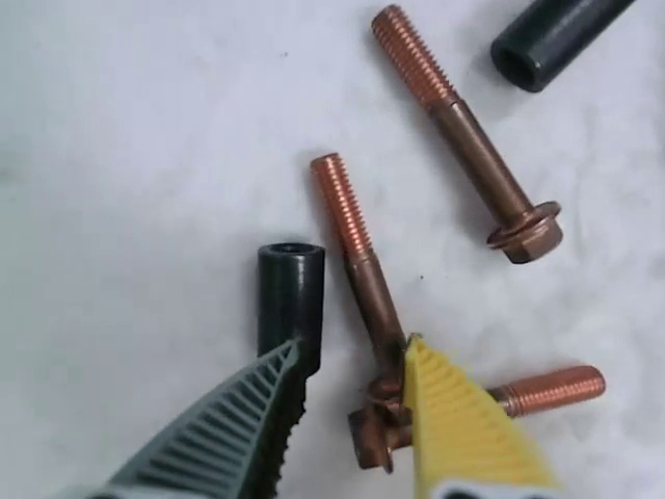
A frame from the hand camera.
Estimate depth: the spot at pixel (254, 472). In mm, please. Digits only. 84
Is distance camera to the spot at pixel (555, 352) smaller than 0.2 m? Yep
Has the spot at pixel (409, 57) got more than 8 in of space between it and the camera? Nope
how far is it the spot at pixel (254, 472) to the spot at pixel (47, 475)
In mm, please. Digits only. 114
